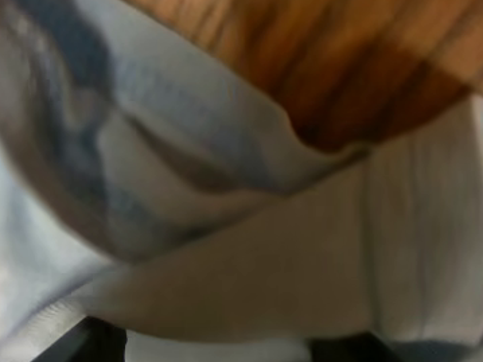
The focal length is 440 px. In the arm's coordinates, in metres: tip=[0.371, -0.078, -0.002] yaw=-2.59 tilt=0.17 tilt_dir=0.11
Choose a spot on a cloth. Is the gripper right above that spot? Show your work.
Cloth: at (50, 175)
Spot straight below the gripper: (217, 326)
Gap right in the picture ≈ -0.039 m
Gap up in the picture ≈ 0.031 m
Picture right, in the arm's axes = (cos(yaw), sin(yaw)) = (cos(-2.59), sin(-2.59)) = (-0.852, -0.524)
Picture up, in the arm's axes = (-sin(yaw), cos(yaw)) = (0.524, -0.852)
Move = gap right × picture right + gap up × picture up = -0.039 × (-0.852, -0.524) + 0.031 × (0.524, -0.852) = (0.049, -0.006) m
Target = tip + move = (0.371, -0.078) + (0.049, -0.006) = (0.420, -0.084) m
Length of the move = √(0.049² + (-0.006)²) = 0.049 m
Lined up (within 0.02 m)? 0.049 ≥ 0.02, so no
